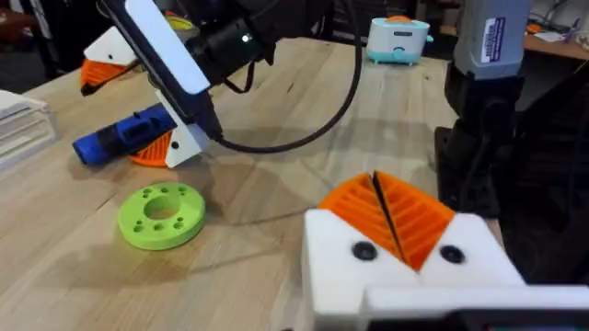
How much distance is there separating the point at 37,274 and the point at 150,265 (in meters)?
0.10

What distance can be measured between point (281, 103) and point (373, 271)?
533 mm

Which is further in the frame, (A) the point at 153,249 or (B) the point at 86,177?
(B) the point at 86,177

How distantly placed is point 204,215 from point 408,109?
439 mm

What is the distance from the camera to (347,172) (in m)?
0.47

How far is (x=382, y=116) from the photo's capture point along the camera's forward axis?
1.978 feet

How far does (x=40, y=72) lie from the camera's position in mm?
2687

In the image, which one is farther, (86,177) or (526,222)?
(526,222)

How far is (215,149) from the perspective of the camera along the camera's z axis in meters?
0.49

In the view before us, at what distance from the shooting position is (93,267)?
32.1 centimetres

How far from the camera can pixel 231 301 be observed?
303mm

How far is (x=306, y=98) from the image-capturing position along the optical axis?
2.097 ft

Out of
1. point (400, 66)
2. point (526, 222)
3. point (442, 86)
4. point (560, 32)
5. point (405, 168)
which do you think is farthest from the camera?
point (560, 32)

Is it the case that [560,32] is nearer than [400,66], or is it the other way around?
[400,66]

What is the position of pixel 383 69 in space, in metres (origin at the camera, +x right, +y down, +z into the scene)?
(0.214, -0.233, 0.785)

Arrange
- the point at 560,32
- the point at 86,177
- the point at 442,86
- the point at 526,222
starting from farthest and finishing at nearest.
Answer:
the point at 560,32
the point at 526,222
the point at 442,86
the point at 86,177

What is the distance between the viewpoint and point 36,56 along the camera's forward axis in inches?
115.55

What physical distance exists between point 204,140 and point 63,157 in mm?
201

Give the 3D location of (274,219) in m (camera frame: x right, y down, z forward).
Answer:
(-0.020, 0.058, 0.386)

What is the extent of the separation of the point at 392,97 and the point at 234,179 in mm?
394

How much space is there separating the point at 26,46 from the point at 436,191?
12.884 ft

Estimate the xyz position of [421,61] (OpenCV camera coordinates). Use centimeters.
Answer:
(33.0, -27.4, 85.1)

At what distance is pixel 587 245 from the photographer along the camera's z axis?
0.23 m
